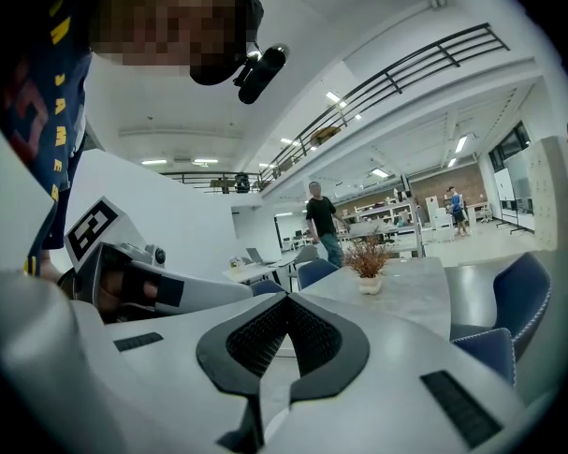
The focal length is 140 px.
Pick the farther one: the spot at pixel x=210, y=255 or the spot at pixel x=257, y=150.
(A) the spot at pixel x=210, y=255 (B) the spot at pixel x=257, y=150
B
How far into the scene is the spot at pixel x=274, y=100, counting from the camera?
(A) 6.88 m (B) 3.43 m
B
The spot at pixel x=257, y=150 and the spot at pixel x=317, y=157: distance?
(A) 2.18 m (B) 3.52 m
B
Going by depth from the camera, is the spot at pixel x=317, y=157 the nearer one relative to the spot at pixel x=344, y=168?
(A) Yes (B) No
A
